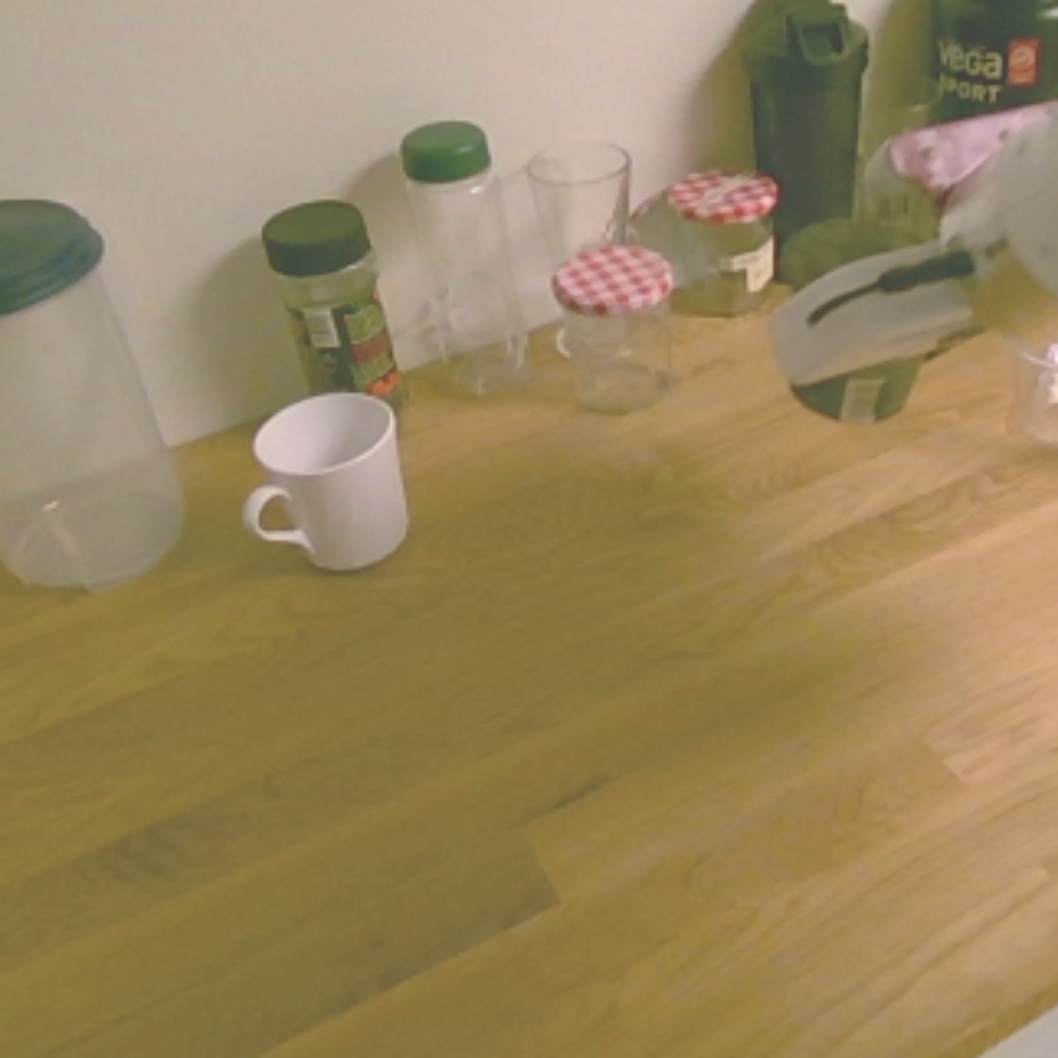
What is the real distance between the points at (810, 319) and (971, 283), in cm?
7.2
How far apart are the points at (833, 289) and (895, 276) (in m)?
0.033
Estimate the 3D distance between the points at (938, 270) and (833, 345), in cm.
5.6
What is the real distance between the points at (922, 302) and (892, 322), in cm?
1.8
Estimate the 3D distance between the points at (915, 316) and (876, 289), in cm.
2.9
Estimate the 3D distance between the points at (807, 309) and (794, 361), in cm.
2.9
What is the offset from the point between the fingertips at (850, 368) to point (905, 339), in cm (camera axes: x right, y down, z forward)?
0.9, -0.3, -14.7
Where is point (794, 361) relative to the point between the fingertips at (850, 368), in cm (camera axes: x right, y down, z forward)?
-4.2, 0.8, -14.8
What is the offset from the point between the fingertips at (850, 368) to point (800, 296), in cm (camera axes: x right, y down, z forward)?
-4.0, -2.0, -16.4
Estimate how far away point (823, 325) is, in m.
0.565
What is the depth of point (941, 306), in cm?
56.1
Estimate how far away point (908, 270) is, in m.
0.539
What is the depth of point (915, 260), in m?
0.561
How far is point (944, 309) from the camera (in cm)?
56.1
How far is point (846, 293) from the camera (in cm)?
53.6
